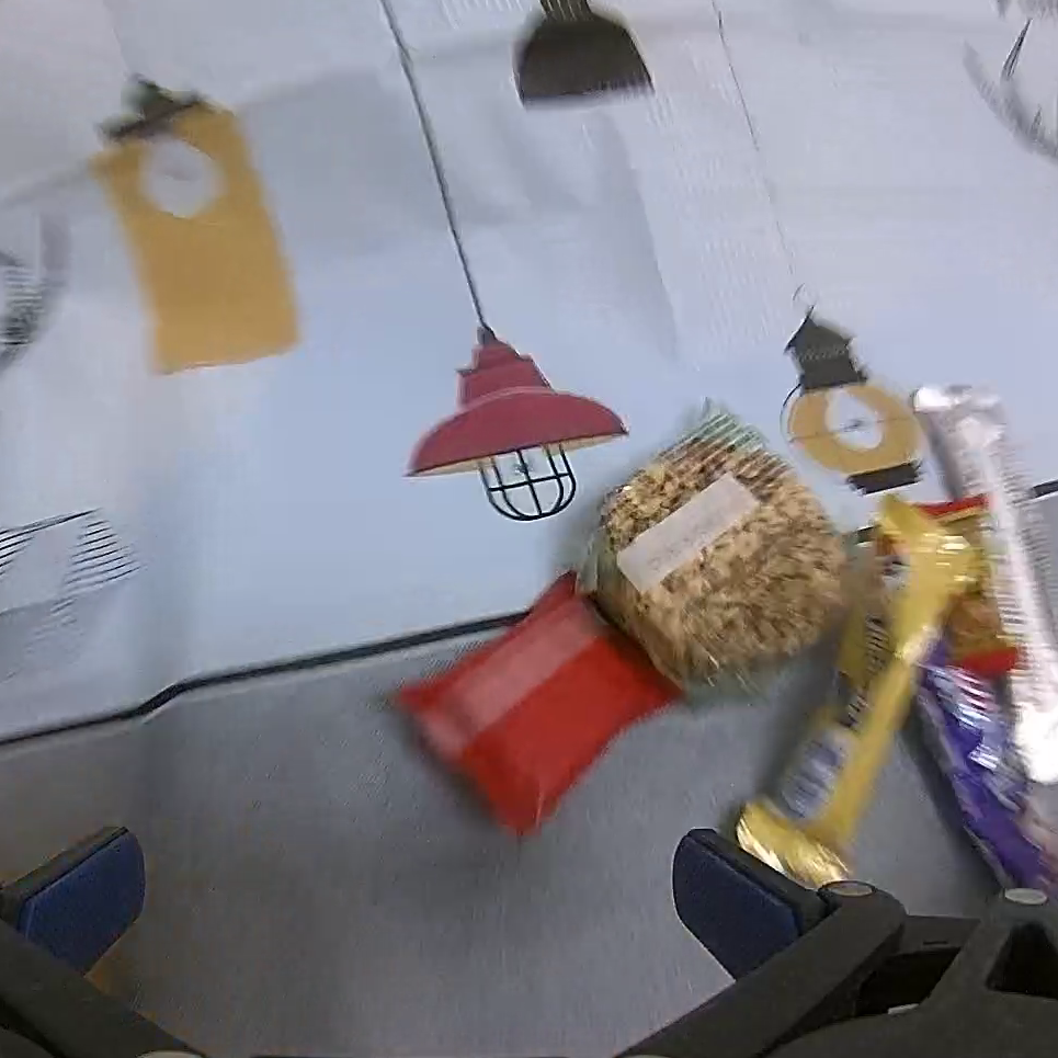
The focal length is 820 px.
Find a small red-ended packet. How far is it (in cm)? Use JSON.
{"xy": [536, 700], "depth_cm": 23.5}
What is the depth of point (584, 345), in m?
0.289
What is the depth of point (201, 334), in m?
0.299
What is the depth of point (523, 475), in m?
0.281
